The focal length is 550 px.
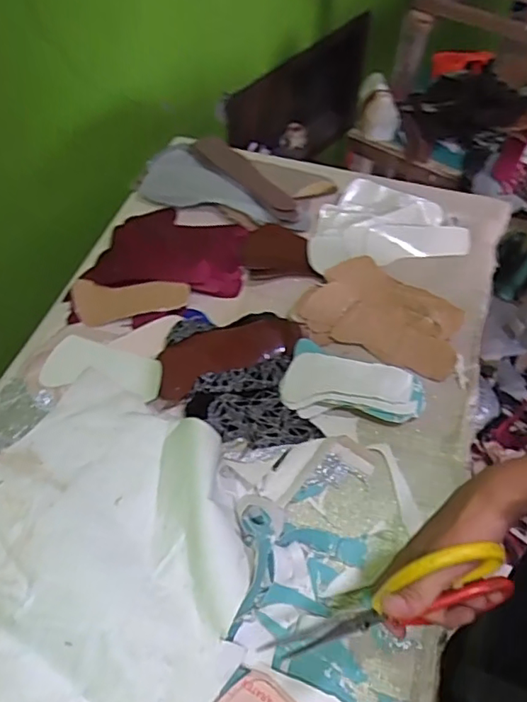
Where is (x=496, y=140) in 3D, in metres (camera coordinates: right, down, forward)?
(0.481, -0.434, 1.137)

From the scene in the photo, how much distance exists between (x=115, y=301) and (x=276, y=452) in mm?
325

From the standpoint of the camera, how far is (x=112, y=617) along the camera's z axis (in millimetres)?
532

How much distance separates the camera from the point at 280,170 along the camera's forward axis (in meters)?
0.937

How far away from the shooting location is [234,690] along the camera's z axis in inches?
20.35

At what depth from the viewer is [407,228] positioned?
86.3 cm

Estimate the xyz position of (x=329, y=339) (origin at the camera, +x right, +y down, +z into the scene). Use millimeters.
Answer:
(91, -16, 771)

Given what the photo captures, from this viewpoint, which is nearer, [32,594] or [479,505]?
[479,505]

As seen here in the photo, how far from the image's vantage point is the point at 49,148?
1.138 metres

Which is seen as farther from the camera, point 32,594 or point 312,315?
point 312,315

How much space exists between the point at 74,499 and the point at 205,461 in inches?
5.92

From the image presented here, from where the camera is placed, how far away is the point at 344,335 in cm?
76.9

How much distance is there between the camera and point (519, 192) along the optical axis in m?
1.096

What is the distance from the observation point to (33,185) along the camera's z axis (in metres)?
1.205

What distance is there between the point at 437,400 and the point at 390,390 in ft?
0.245

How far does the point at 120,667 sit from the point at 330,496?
0.277 metres

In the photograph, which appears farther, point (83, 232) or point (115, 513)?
point (83, 232)

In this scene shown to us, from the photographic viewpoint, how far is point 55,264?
1362mm

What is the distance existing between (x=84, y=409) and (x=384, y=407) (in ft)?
1.229

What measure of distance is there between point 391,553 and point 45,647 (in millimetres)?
362

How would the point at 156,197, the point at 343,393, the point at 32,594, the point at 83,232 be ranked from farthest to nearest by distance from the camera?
1. the point at 83,232
2. the point at 156,197
3. the point at 343,393
4. the point at 32,594

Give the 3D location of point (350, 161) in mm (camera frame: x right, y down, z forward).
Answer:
(207, -449, 1310)

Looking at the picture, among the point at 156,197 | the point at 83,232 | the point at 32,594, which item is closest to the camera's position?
the point at 32,594
